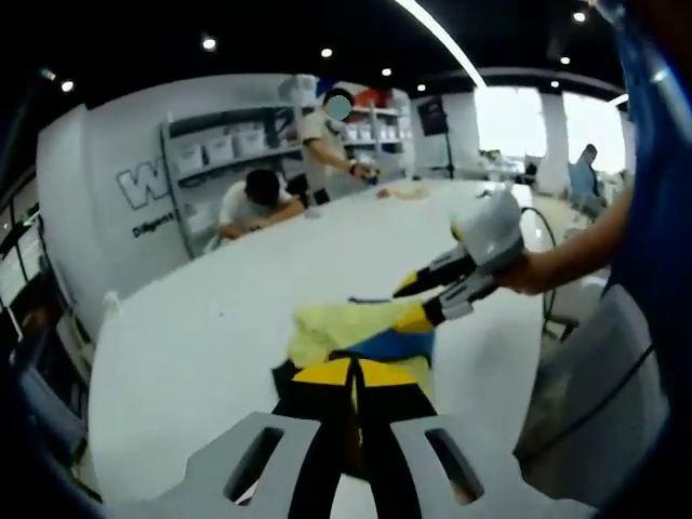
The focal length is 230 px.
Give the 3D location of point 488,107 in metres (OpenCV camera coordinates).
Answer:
(3.156, -3.537, 3.738)

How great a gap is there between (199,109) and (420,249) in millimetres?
3003

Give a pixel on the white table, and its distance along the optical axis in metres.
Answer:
(195, 324), 0.448 metres

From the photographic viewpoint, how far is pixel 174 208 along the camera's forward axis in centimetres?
199.1

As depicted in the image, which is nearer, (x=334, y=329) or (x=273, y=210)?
(x=334, y=329)

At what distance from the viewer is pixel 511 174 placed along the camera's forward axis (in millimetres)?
2581

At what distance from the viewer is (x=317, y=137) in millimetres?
1438

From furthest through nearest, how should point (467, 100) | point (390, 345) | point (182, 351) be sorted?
point (467, 100), point (182, 351), point (390, 345)

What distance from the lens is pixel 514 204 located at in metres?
0.190

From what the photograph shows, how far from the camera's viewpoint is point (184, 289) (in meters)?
0.634

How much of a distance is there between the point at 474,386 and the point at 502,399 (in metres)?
0.046

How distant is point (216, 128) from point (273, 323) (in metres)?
2.884

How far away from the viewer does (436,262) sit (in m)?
0.314

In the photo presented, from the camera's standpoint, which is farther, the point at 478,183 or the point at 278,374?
the point at 478,183

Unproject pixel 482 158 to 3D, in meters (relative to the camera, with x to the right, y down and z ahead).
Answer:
(2.173, -1.694, 3.097)

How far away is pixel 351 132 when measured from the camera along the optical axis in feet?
10.376

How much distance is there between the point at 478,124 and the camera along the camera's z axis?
4.100 metres

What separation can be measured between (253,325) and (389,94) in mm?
5343
